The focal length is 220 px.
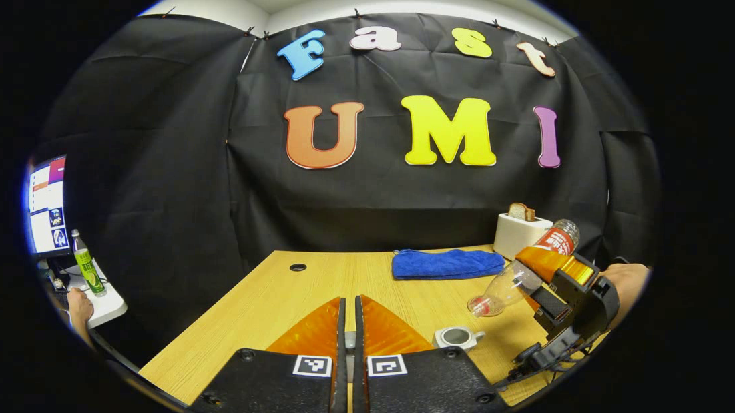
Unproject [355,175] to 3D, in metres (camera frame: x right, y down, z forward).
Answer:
(-0.041, -0.123, 0.727)

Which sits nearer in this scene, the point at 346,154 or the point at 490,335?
the point at 490,335

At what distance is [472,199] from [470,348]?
1.945 ft

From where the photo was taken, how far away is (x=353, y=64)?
28.20 inches

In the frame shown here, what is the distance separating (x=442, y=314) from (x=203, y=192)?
2.801ft

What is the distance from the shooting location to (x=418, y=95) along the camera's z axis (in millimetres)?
684

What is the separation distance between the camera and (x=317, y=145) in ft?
2.423

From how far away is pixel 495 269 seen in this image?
0.517 meters

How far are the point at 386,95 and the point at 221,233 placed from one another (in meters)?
0.877

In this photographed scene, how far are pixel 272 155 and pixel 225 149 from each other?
0.225 meters

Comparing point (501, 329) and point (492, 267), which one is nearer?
point (501, 329)

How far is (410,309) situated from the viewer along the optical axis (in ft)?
1.299

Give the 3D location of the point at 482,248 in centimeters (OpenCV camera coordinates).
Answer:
(43.6, 17.5, 70.5)

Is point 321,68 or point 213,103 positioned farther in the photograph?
point 321,68

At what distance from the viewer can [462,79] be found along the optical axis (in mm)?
654

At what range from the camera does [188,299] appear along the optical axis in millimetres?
490

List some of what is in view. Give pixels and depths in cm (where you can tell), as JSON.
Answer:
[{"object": "wooden table", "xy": [275, 300], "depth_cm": 39.9}, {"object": "green bottle", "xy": [86, 265]}, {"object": "white toaster", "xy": [519, 232], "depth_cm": 55.2}, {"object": "monitor", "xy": [48, 204]}, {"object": "white side desk", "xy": [102, 305]}, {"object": "folded blue towel", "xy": [447, 263], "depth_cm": 56.9}]

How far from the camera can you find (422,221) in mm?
720
